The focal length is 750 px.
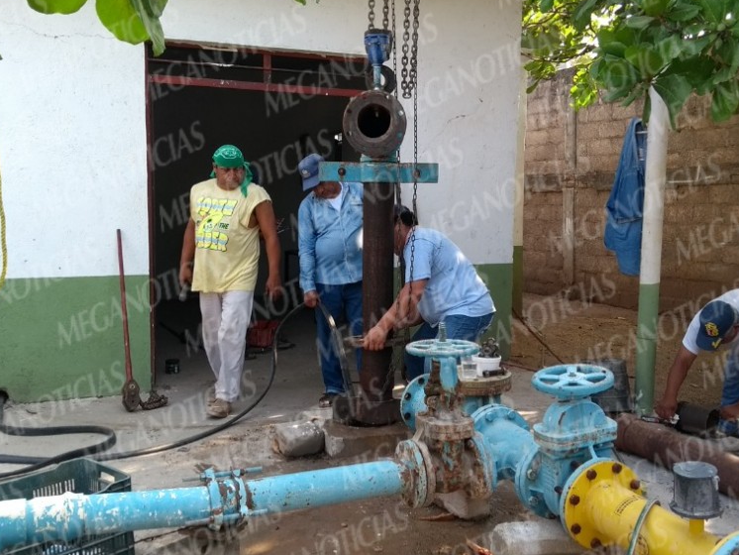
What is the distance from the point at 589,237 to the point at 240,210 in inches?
266

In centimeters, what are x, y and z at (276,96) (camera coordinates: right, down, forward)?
(-139, -270, 1131)

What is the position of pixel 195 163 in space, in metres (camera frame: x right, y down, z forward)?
(-2.54, -1.67, 11.06)

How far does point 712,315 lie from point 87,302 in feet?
13.8

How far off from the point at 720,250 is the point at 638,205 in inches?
146

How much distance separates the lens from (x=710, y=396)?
594 cm

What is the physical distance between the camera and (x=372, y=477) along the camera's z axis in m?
2.53

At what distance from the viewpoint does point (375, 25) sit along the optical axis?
5.96 metres

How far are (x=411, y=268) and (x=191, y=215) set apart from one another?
1.95 metres

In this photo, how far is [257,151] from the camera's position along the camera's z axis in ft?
36.4

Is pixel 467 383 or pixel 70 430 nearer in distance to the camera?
pixel 467 383

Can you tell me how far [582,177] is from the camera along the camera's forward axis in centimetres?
1074

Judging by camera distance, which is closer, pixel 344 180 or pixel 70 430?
pixel 344 180

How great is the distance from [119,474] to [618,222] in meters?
4.11

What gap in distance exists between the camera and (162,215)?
37.8ft

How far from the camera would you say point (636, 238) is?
226 inches

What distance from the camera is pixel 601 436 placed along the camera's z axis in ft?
9.36

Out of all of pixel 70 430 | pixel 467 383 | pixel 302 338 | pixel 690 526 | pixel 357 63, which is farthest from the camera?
pixel 302 338

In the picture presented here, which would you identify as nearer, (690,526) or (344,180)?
(690,526)

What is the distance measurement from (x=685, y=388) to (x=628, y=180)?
1816 millimetres

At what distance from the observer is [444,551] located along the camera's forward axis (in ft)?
11.2

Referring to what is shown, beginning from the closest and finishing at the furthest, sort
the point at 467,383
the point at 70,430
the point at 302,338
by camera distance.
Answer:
the point at 467,383
the point at 70,430
the point at 302,338

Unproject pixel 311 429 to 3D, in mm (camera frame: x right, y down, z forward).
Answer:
(-338, 888, 4402)
